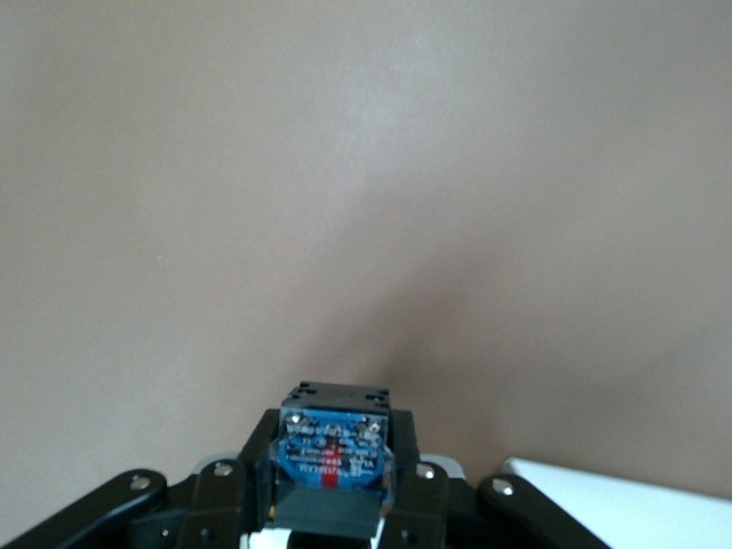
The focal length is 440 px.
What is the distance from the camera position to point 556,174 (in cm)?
33.0

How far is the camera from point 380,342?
1.180 feet

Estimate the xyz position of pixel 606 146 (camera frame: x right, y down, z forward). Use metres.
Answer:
(0.176, -0.096, 0.324)

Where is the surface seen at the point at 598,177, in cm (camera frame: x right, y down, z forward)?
(17.2, -7.4, 32.9)

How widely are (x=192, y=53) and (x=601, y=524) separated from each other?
0.455 metres

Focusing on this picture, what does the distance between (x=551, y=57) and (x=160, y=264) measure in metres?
0.335

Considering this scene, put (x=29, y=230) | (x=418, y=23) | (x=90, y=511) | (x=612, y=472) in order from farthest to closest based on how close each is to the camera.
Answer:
(x=612, y=472) → (x=29, y=230) → (x=418, y=23) → (x=90, y=511)

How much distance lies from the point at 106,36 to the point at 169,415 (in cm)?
30.3

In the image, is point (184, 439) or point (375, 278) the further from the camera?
point (184, 439)

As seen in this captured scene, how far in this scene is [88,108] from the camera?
1.093ft

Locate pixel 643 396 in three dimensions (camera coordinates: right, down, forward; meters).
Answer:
(0.226, 0.099, 0.361)

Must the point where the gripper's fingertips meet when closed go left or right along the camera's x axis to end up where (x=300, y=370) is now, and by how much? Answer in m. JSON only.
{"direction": "left", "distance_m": 0.046}

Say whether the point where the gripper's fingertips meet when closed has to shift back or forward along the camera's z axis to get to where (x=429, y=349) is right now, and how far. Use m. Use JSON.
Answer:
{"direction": "forward", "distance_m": 0.195}

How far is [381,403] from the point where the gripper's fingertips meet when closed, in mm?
32

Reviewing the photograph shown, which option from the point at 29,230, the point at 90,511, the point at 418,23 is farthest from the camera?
the point at 29,230

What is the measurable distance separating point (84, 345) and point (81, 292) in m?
0.046

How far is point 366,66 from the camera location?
321 mm

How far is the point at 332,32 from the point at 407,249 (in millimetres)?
168

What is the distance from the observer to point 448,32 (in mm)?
314

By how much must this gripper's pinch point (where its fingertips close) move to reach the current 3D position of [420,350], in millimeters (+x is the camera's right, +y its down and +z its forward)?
(52, 1, 196)

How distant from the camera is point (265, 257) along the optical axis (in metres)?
0.350

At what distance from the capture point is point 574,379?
0.360m

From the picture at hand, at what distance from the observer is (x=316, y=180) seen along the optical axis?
0.337 metres

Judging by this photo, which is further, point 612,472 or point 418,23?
point 612,472

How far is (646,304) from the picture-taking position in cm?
34.6

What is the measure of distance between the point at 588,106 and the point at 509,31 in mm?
79
